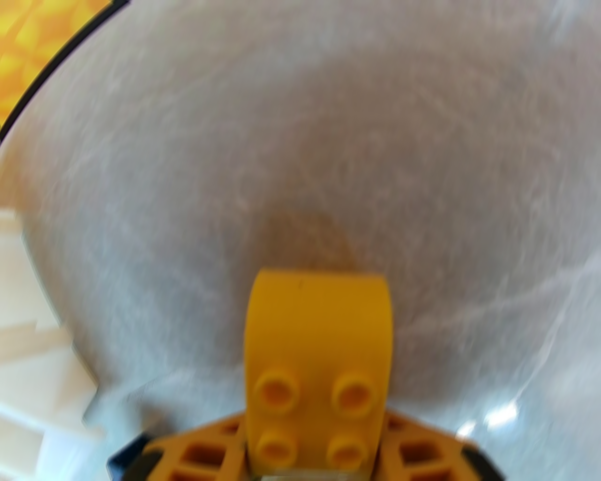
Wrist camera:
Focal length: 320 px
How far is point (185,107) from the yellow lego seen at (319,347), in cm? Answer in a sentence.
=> The distance from point (185,107) to the yellow lego seen at (319,347) is 10.8 cm.
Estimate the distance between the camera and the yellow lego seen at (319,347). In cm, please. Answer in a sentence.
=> Relative to the camera, the yellow lego seen at (319,347) sits at a depth of 6.0 cm.
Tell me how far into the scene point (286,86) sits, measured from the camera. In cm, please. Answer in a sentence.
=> Point (286,86) appears at a camera distance of 10.3 cm.
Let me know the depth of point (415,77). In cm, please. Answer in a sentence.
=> The z-distance from the camera to point (415,77) is 9.4 cm.
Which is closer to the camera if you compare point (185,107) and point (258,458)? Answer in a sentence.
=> In this photo, of point (185,107) and point (258,458), the one closer to the camera is point (258,458).
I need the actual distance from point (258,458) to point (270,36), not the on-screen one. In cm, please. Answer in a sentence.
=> In the real scene, point (258,458) and point (270,36) are separated by 14.3 cm, point to point.
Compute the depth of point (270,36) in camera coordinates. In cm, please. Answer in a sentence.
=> In camera coordinates, point (270,36) has a depth of 10.4 cm.
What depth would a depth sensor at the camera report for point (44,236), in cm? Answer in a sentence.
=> From where the picture was taken, point (44,236) is about 13.2 cm away.
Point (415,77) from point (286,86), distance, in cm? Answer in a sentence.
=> The real-world distance between point (415,77) and point (286,86) is approximately 4.7 cm.
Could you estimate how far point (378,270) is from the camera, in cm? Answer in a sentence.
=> Judging by eye, point (378,270) is 9.8 cm from the camera.
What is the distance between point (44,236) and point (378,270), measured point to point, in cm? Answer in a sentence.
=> Point (378,270) lies at a distance from point (44,236) of about 17.7 cm.
